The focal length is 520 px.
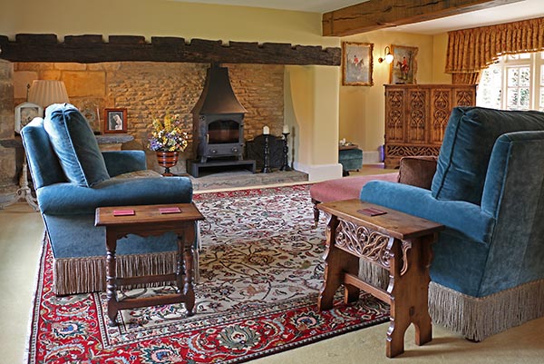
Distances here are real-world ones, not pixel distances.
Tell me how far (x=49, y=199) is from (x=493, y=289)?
7.91ft

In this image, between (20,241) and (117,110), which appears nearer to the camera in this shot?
(20,241)

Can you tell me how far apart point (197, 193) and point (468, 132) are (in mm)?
4360

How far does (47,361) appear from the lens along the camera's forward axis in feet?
7.62

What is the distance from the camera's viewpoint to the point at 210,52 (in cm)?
664

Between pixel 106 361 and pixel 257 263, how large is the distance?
1.53 metres

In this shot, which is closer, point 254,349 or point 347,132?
point 254,349

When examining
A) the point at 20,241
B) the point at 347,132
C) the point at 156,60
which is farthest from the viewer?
the point at 347,132

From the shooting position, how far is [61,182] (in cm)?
319

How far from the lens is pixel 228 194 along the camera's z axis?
6309mm

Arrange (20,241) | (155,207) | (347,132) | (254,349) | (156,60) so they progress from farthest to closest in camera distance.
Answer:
(347,132) → (156,60) → (20,241) → (155,207) → (254,349)

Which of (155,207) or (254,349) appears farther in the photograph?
(155,207)

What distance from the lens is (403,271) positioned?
238cm

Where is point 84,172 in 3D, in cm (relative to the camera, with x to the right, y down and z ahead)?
(-110, -5, 304)

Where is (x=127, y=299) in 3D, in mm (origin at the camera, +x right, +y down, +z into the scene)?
(-833, 674, 2994)

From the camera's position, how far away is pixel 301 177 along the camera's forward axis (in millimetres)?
7434

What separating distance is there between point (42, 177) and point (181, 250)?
954 millimetres

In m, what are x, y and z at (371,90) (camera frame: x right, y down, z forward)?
(1.76, -1.62, 9.21)

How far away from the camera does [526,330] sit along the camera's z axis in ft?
8.63

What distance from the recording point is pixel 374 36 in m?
9.07

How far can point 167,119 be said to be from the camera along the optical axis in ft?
22.8

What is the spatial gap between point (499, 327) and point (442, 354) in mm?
405

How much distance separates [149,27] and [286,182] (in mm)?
2711
